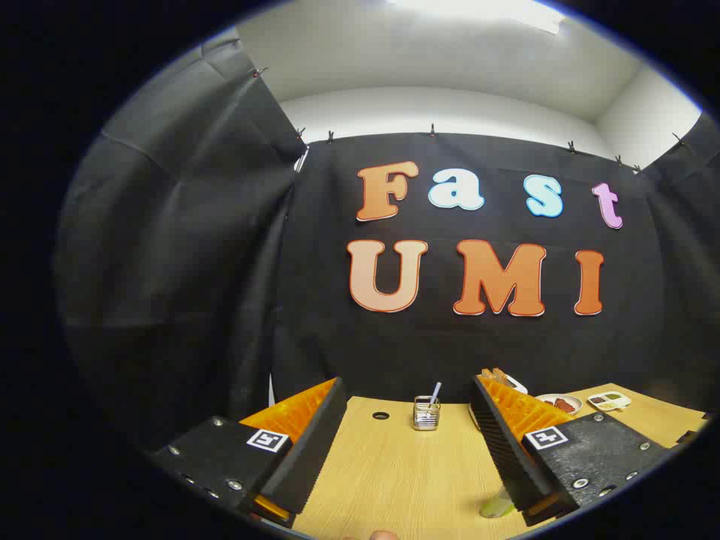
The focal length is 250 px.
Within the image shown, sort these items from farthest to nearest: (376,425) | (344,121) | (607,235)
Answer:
1. (344,121)
2. (607,235)
3. (376,425)

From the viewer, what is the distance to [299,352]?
3.015ft

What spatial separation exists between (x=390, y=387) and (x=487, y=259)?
2.160 feet

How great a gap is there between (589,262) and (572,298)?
0.221m

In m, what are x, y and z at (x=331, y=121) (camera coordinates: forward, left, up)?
(1.263, 0.236, 1.055)

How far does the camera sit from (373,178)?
1031 millimetres

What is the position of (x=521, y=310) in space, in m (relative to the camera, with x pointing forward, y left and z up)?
(0.741, -0.579, -0.169)

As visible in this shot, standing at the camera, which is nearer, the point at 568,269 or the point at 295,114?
the point at 568,269

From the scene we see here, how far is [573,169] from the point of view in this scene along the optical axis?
81.8 centimetres

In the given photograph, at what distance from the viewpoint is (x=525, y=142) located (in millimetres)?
919

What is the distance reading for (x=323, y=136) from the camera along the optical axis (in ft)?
4.022

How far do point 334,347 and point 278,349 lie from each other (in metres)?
0.240

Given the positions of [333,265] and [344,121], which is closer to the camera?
[333,265]

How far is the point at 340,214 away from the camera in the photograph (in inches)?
40.07

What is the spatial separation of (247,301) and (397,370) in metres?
0.609

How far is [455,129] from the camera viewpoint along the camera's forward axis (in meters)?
1.058

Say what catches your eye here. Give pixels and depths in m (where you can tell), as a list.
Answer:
- white bowl (560, 403): 0.512 m
- small clear cup (427, 413)
- small white tray (608, 401)
- light wooden table (403, 472)

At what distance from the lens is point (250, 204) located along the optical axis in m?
0.814
